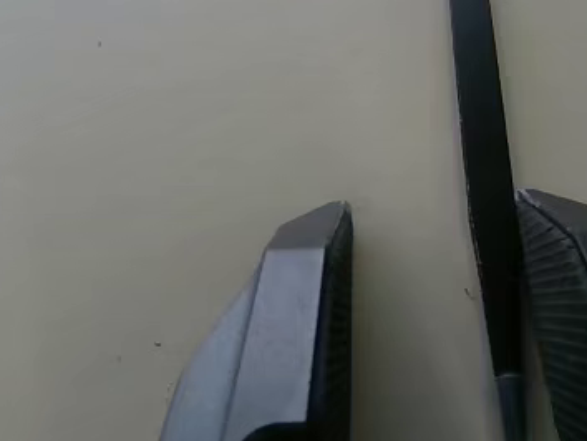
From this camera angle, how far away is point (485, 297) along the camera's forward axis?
9.5 cm

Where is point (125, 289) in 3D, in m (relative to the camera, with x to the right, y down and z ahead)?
(-0.026, 0.010, 0.106)

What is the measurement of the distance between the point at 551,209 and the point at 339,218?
0.094ft

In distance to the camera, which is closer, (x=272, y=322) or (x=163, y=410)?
(x=272, y=322)

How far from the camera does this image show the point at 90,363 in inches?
3.98

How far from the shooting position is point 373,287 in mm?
100

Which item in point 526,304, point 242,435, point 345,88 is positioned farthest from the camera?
point 345,88

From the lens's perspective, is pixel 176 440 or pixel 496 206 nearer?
pixel 176 440

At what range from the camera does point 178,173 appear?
0.12 meters

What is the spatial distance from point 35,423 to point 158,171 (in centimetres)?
4.2

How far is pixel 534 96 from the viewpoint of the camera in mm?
112

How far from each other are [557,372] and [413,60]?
0.217 ft

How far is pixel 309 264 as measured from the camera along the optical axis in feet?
0.24

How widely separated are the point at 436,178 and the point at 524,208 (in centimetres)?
1.8

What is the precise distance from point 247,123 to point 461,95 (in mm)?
39

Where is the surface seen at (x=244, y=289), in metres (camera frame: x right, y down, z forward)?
(-0.005, 0.007, 0.075)

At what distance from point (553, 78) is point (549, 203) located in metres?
0.04

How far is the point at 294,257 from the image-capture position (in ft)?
0.25

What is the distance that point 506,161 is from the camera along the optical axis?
10.4 centimetres

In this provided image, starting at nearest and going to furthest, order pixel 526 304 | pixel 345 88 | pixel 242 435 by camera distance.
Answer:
pixel 242 435 → pixel 526 304 → pixel 345 88

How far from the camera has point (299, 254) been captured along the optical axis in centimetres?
7.6

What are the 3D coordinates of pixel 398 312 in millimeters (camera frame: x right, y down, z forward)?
(16, 13, 97)
